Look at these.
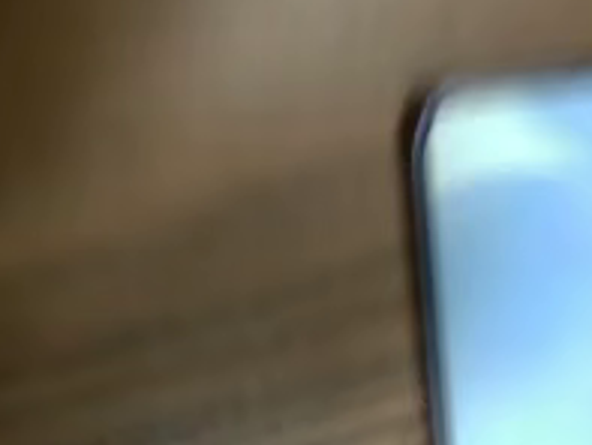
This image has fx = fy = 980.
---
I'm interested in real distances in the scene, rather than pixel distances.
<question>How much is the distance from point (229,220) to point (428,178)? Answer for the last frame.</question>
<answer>1.4 inches</answer>
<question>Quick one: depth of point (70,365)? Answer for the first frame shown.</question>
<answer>7.0 inches</answer>
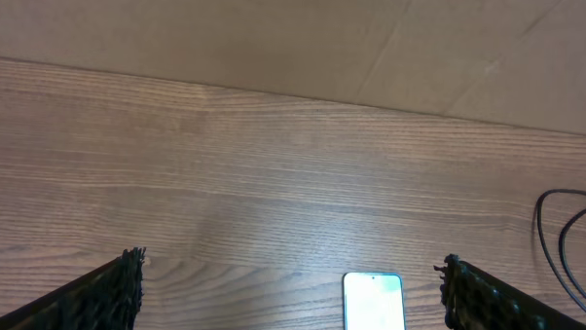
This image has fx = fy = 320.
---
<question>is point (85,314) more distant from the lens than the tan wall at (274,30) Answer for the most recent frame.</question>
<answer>No</answer>
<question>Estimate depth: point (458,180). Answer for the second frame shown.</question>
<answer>18.5 inches</answer>
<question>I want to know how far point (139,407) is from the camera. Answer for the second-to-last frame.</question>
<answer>7.1 inches</answer>
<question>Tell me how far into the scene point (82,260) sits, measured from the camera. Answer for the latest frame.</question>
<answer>15.0 inches</answer>
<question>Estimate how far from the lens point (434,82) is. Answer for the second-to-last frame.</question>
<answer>6.8 inches</answer>
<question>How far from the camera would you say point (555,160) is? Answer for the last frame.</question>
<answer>19.7 inches</answer>
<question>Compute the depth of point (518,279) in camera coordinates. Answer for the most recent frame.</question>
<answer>16.9 inches</answer>
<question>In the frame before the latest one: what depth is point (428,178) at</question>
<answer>6.7 inches</answer>
